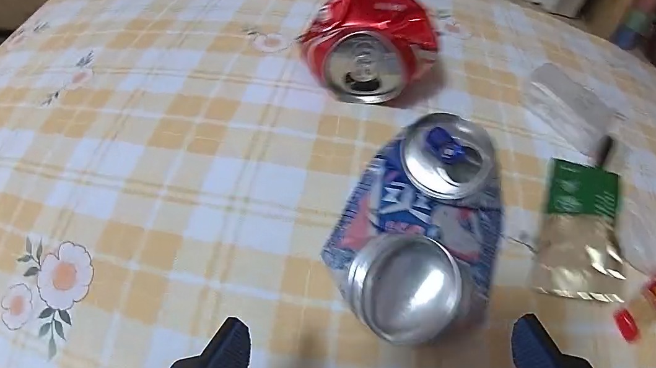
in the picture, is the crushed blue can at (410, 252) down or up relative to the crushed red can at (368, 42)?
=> down
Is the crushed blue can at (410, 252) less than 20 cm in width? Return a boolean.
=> true
